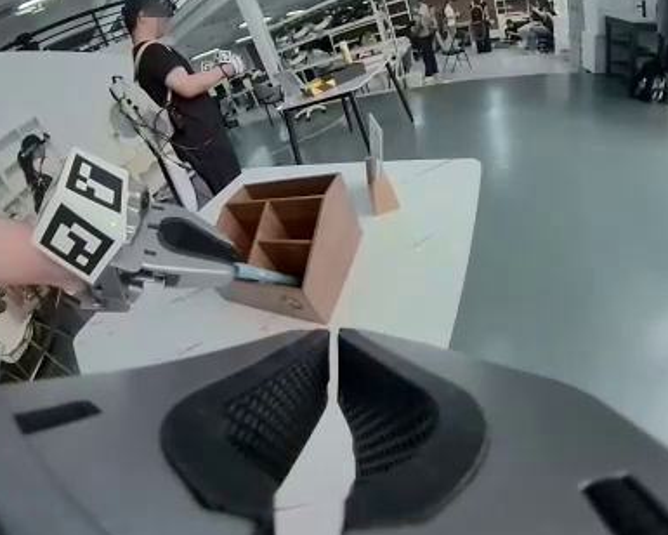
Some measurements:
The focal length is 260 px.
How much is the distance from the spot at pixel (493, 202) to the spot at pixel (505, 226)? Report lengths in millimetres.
It's about 226 mm.
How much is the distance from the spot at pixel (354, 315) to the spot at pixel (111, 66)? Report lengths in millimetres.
It's about 4866 mm.
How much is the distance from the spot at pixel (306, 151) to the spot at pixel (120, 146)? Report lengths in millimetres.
It's about 2688 mm.
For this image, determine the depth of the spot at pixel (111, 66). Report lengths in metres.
Looks like 2.436 m.
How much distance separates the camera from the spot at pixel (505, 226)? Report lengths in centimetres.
Its depth is about 128.5 cm.
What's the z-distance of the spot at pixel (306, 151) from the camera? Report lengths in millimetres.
2768 mm, roughly.
